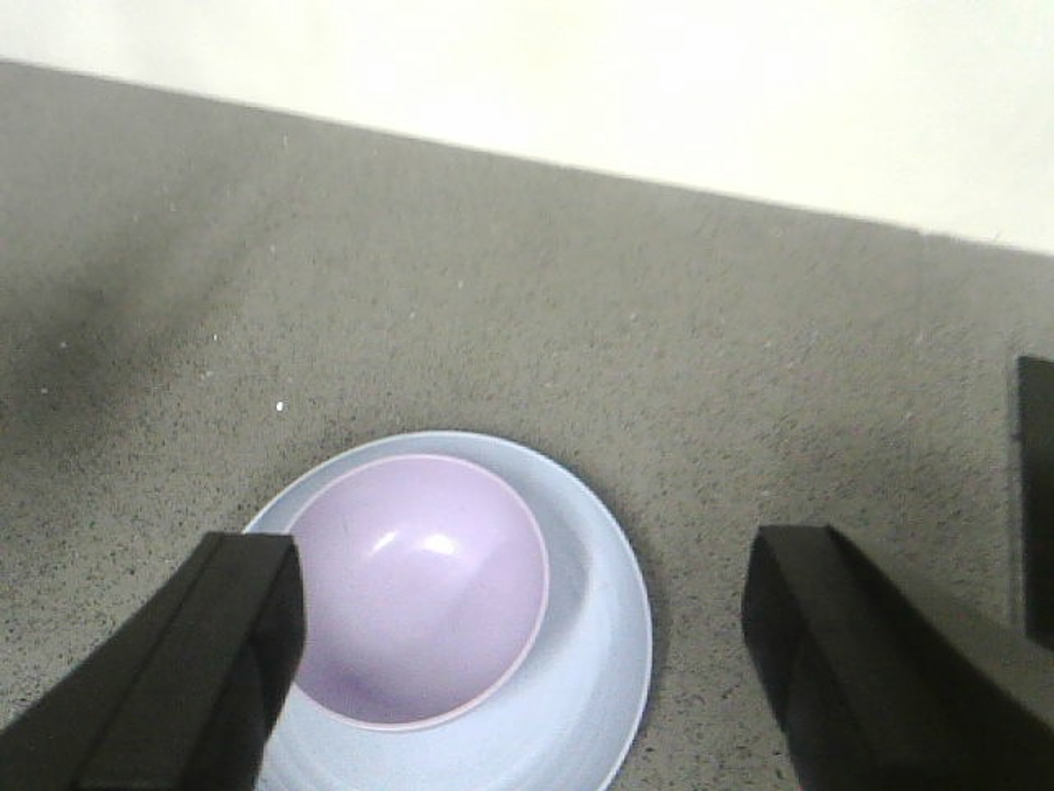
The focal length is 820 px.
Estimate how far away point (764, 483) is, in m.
0.469
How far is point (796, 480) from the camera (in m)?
0.470
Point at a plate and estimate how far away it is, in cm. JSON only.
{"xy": [557, 729], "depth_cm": 38.2}
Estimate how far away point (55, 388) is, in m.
0.528
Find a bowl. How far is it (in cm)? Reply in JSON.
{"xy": [422, 551], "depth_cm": 43.2}
